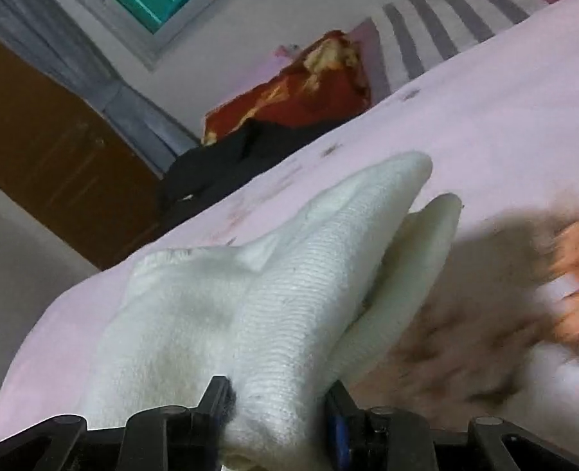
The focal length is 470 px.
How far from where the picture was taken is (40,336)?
778 mm

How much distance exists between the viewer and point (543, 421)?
0.189 m

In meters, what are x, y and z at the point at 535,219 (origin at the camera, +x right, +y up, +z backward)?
(0.153, 0.012, -0.270)

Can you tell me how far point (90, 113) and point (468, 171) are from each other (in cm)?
212.0

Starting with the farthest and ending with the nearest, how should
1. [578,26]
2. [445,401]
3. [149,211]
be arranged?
[149,211]
[578,26]
[445,401]

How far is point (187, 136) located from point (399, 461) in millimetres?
2120

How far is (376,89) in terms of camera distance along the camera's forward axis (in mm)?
1223

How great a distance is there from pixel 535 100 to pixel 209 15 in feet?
5.743

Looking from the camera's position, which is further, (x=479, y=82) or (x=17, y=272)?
(x=17, y=272)

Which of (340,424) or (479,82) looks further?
(479,82)

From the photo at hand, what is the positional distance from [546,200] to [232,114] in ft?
4.560

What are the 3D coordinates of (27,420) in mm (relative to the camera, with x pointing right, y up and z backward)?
(-377, -260, -578)

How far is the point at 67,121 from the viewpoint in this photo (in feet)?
6.976

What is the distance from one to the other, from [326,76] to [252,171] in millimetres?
315

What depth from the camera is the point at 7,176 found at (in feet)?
7.770

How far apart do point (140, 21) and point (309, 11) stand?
0.739m

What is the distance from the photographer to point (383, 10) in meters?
1.637

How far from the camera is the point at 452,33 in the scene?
1154mm

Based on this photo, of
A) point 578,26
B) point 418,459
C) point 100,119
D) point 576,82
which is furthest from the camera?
point 100,119

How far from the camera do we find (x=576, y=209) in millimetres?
251

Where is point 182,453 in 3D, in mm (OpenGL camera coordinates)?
(-21, -43, -86)

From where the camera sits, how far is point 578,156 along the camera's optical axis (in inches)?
10.82

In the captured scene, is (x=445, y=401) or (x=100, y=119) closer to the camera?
(x=445, y=401)
